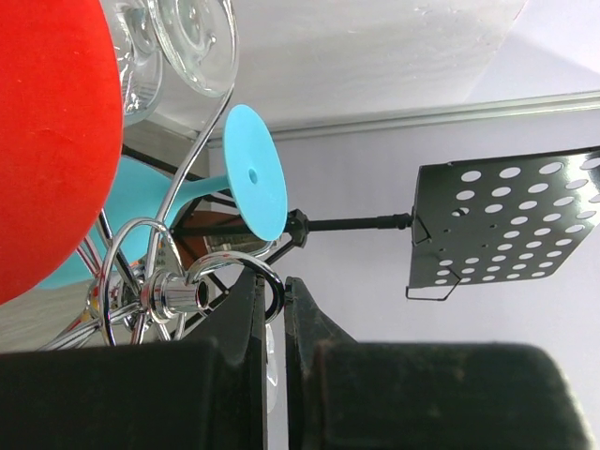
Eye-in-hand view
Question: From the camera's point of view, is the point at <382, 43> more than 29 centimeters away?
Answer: Yes.

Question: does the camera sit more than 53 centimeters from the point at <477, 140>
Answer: Yes.

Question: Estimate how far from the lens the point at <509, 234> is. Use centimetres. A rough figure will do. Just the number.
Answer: 62

